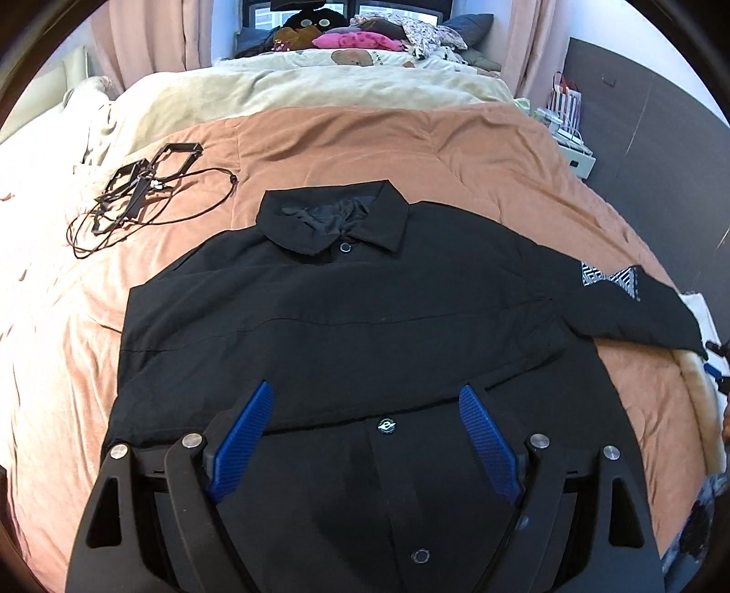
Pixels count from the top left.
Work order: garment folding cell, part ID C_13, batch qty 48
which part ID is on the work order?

The part ID is C_13.

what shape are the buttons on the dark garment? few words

Small and round

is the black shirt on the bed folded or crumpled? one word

Folded

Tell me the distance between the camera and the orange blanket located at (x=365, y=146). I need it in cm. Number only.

48.8

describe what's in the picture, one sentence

A wrist or gripper camera looks down at a partly folded black collared garment on a peach-orange bedspread, with a black strappy cabled device to its left and a pile of soft items at the far end.

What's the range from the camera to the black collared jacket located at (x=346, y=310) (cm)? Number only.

25.8

